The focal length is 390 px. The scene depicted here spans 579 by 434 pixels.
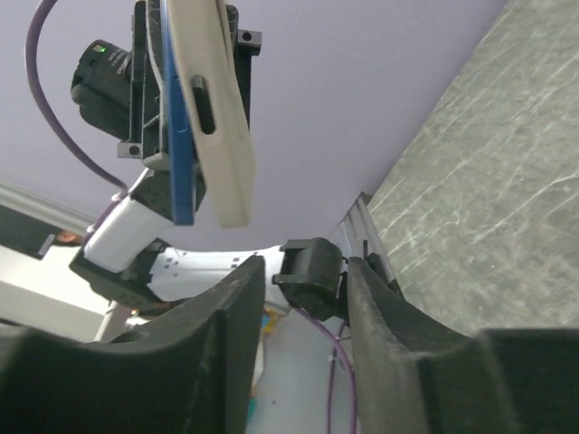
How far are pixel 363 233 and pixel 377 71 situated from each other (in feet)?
0.931

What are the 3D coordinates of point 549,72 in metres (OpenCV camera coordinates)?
(0.299, -0.166, 0.424)

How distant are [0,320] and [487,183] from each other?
3.681 meters

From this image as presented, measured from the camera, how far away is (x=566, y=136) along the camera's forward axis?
362mm

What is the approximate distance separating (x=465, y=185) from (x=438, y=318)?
17.3cm

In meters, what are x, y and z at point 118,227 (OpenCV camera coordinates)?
(-0.188, 0.012, 0.450)

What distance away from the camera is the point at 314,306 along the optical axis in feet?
1.571

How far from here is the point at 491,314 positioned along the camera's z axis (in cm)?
35.6

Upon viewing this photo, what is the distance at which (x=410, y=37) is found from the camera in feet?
2.112

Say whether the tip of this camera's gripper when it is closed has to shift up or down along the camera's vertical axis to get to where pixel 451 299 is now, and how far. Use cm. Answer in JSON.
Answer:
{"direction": "down", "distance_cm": 7.2}

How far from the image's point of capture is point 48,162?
0.748 meters

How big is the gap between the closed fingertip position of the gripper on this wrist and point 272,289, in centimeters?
34.8

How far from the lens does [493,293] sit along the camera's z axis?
1.198ft

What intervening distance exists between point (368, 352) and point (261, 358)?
87.3 centimetres

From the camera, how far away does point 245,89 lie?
0.873 ft

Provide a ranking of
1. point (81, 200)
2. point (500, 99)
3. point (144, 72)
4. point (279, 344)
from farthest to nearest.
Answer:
point (279, 344)
point (81, 200)
point (500, 99)
point (144, 72)

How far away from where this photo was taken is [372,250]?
63.5cm

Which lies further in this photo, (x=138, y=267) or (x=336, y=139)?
(x=336, y=139)

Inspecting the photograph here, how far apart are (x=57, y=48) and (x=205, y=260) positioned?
1.455 feet

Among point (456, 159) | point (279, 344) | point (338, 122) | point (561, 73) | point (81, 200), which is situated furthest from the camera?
point (279, 344)

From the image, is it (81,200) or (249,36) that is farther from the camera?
(81,200)

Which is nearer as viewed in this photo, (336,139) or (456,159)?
(456,159)

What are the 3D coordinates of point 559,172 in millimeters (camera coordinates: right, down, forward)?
(257, -43, 352)

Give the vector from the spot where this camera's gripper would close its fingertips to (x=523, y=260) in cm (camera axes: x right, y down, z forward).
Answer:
(21.2, 2.3, 19.8)

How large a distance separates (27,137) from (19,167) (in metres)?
0.063

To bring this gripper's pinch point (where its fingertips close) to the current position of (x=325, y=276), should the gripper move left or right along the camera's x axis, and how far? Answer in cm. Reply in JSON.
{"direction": "right", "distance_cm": 3.7}

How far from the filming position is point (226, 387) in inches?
3.55
